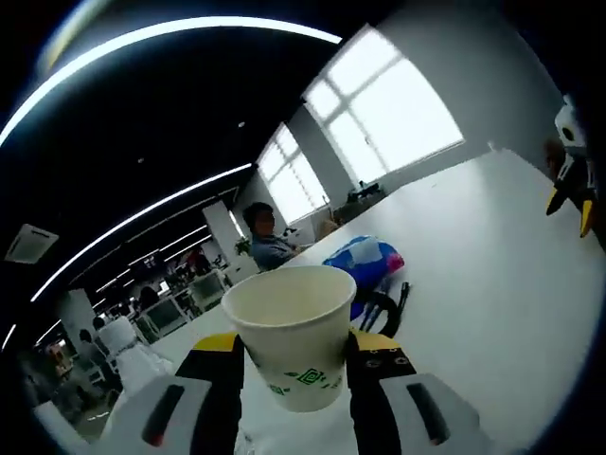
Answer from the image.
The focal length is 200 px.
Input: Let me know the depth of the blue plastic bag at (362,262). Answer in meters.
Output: 0.3 metres
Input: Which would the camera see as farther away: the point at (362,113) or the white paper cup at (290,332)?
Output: The point at (362,113)
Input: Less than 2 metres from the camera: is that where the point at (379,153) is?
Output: No
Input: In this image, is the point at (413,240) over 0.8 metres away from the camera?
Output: No
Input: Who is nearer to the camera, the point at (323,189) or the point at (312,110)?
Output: The point at (312,110)
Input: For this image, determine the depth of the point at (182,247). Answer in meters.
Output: 5.1 metres
